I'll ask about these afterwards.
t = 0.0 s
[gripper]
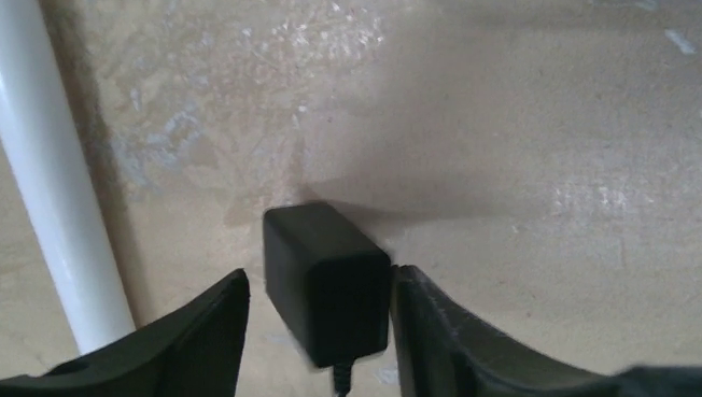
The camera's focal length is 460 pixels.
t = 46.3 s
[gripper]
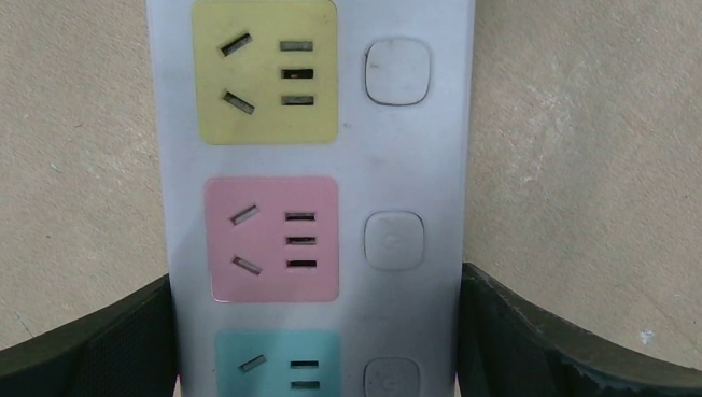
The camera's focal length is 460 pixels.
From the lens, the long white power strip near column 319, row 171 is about 11.5 cm away.
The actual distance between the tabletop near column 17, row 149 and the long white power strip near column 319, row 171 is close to 10.0 cm.
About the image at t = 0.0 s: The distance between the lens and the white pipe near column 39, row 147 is 17.2 cm.
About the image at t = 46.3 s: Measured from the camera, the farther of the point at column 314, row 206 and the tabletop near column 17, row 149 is the tabletop near column 17, row 149.
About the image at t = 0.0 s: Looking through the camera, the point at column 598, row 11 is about 12.7 cm away.
